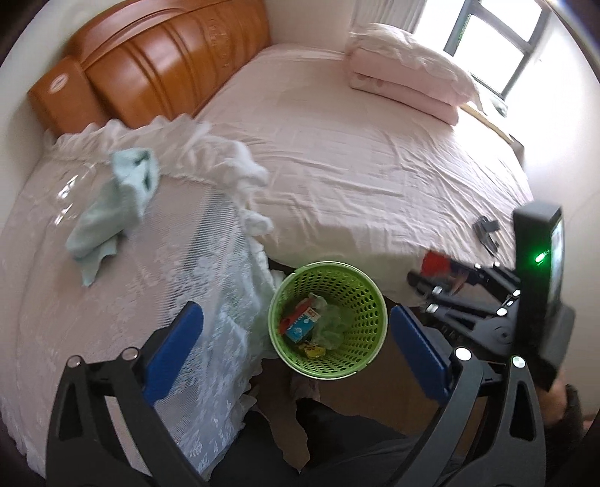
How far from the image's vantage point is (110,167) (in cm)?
25.5

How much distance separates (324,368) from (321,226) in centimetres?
36.1

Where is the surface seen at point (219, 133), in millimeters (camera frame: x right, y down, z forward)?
(-268, -392, 714)

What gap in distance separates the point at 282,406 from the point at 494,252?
3.505 feet

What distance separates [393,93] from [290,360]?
1205 millimetres

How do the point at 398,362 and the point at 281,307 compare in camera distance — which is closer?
the point at 281,307

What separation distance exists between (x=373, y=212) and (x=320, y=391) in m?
0.783

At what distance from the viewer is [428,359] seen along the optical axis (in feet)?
0.234

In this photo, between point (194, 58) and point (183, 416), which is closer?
point (183, 416)

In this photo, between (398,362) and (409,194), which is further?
(398,362)

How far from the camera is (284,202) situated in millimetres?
618

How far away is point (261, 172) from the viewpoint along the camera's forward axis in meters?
0.300

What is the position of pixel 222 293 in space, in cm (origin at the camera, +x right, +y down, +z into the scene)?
(-9.4, 6.3, 28.2)

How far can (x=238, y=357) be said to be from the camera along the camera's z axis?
41.6cm

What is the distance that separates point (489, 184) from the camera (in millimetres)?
792

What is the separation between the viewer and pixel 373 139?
0.781m

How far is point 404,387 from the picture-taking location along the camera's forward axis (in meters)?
0.882

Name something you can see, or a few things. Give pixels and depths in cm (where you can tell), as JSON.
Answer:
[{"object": "blue carton", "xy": [302, 326], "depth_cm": 63.7}, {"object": "green basket", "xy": [369, 299], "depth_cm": 53.9}, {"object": "lace-covered table", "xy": [124, 299]}, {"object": "bed", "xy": [356, 157], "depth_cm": 72.5}]
